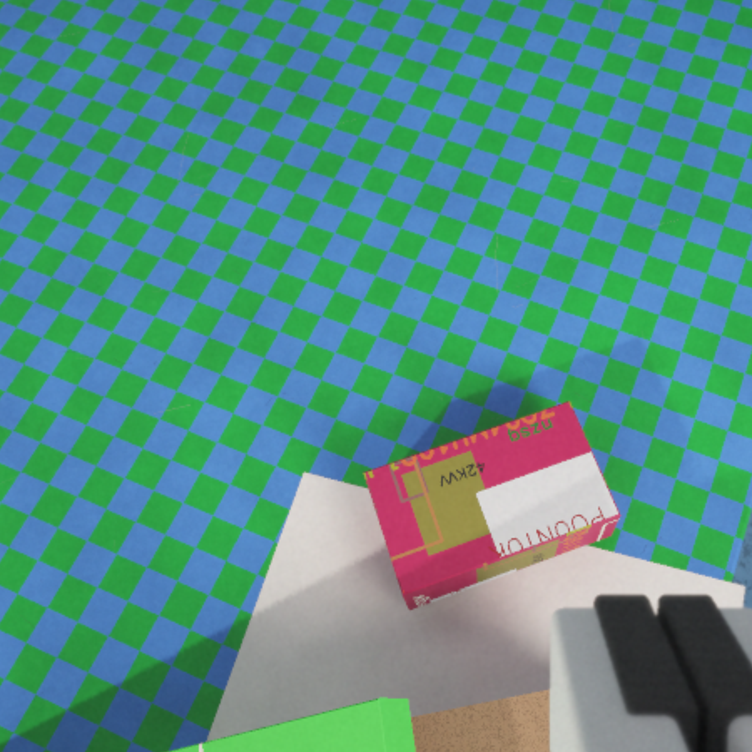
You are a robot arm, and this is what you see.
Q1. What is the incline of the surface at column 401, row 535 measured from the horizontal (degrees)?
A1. About 0 deg

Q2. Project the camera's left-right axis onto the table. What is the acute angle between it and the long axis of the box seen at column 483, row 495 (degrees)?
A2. About 17 deg

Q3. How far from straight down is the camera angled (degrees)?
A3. About 25 deg

